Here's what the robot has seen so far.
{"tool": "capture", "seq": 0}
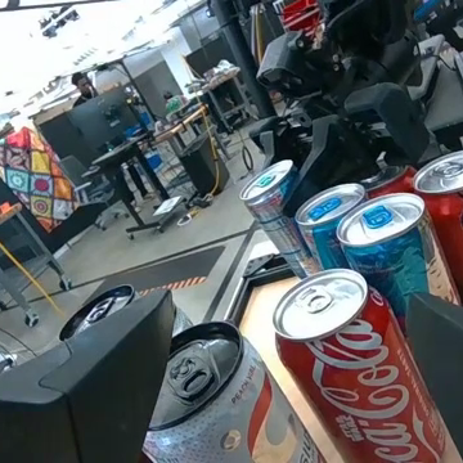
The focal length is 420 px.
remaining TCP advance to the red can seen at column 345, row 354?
approximately 6.8cm
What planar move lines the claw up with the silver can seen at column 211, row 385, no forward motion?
left 2.6cm, then down 4.9cm
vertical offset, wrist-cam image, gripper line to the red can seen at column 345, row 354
down 6.4cm
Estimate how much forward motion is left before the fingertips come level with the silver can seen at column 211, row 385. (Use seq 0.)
approximately 2.9cm
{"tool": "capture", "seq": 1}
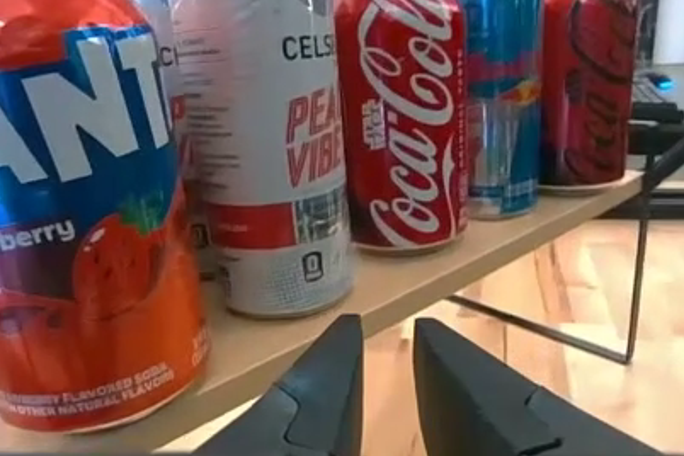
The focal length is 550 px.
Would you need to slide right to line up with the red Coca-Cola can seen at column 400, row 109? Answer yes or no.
yes
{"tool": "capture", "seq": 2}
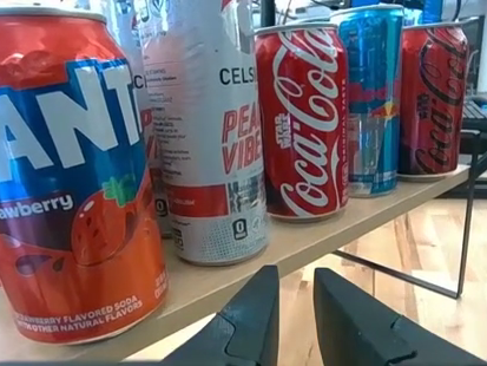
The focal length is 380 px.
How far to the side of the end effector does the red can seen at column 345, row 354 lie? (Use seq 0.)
right 3.3cm
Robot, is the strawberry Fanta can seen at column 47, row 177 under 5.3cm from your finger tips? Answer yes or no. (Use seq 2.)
no
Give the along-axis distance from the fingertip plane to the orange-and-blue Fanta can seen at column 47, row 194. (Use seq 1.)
approximately 2.9cm
